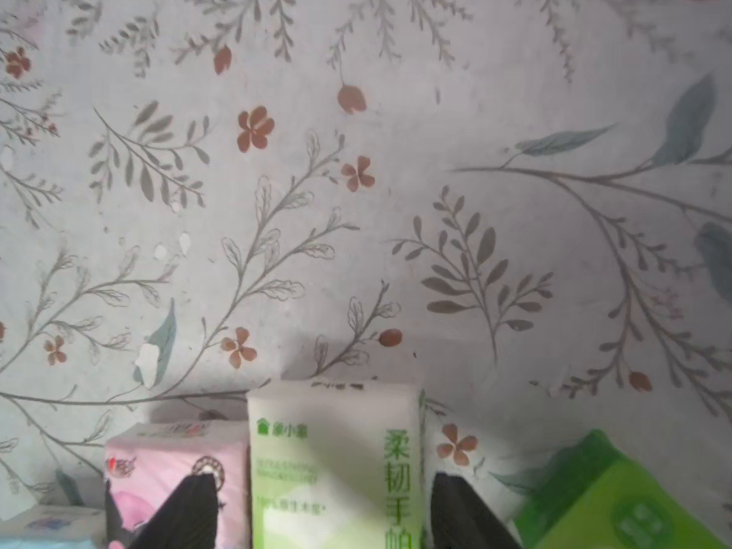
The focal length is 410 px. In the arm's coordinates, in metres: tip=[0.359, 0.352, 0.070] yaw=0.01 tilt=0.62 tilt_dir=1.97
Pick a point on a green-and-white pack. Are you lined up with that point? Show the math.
Green-and-white pack: at (337, 511)
Going straight down, the gripper lands at: (345, 467)
Gap right in the picture ≈ -0.002 m
Gap up in the picture ≈ -0.012 m
Picture right, in the arm's axes = (cos(yaw), sin(yaw)) = (cos(0.01), sin(0.01)) = (1.000, 0.010)
Picture up, in the arm's axes = (-sin(yaw), cos(yaw)) = (-0.010, 1.000)
Move = gap right × picture right + gap up × picture up = -0.002 × (1.000, 0.010) + (-0.012) × (-0.010, 1.000) = (-0.002, -0.012) m
Target = tip + move = (0.359, 0.352) + (-0.002, -0.012) = (0.357, 0.340) m
Distance to move = √((-0.002)² + (-0.012)²) = 0.012 m
Lined up (within 0.02 m)? 0.012 < 0.02, so yes
